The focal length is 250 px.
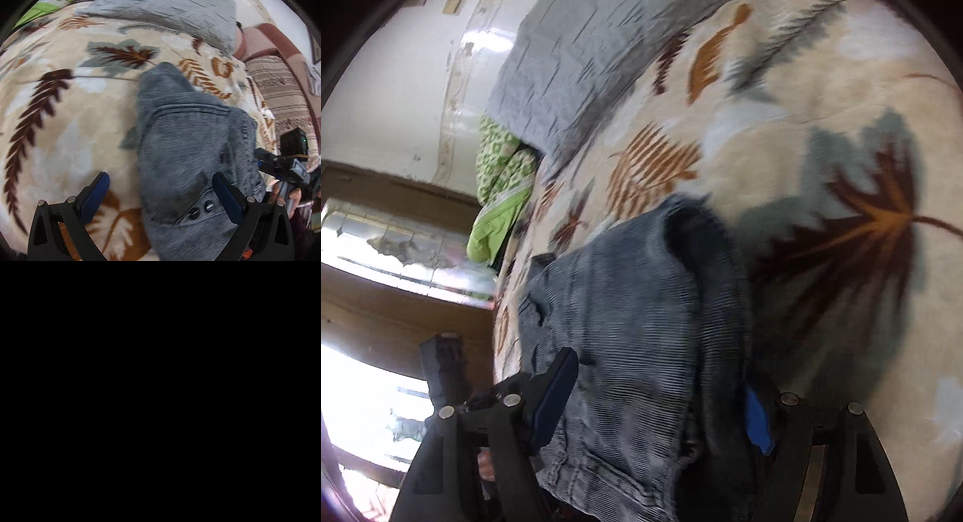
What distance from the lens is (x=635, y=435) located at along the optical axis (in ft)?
0.336

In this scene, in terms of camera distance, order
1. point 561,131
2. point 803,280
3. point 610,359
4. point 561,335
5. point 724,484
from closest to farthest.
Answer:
point 724,484, point 803,280, point 610,359, point 561,335, point 561,131

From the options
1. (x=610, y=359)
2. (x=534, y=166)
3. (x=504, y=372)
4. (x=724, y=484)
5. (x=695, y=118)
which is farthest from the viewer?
(x=534, y=166)

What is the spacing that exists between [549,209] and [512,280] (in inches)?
11.50

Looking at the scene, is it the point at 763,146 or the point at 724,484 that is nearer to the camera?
the point at 724,484

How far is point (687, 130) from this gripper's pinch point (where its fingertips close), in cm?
19.0

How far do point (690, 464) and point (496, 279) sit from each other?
4.340ft

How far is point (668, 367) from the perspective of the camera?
0.102m

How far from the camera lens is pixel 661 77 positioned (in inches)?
10.20

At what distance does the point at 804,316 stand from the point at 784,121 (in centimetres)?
10.1

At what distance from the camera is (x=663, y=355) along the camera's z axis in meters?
0.105

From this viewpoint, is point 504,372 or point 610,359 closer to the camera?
point 610,359

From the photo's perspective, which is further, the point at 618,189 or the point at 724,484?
the point at 618,189

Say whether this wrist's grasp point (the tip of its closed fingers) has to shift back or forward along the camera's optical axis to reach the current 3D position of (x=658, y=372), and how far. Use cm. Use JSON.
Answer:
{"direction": "back", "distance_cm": 2.5}

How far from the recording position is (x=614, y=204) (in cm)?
26.0

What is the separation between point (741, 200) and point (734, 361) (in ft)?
0.240

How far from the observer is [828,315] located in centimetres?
8.2

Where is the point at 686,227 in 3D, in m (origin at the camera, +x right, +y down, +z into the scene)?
(0.017, -0.024, 0.103)

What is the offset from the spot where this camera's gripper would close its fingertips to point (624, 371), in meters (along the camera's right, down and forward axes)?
(-0.011, 0.005, -0.018)

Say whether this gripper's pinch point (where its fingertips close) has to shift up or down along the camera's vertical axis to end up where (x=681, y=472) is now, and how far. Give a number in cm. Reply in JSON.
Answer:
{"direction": "down", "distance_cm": 4.4}

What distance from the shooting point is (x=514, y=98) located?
1.305 ft

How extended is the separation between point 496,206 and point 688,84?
663mm

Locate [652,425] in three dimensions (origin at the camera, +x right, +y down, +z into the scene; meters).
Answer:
(0.003, 0.064, 0.098)

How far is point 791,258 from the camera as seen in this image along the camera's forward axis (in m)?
0.100

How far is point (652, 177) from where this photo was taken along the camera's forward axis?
217 millimetres

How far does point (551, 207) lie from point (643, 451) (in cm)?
48.7

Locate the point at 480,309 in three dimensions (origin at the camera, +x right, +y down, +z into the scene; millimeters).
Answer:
(-825, 132, 1023)
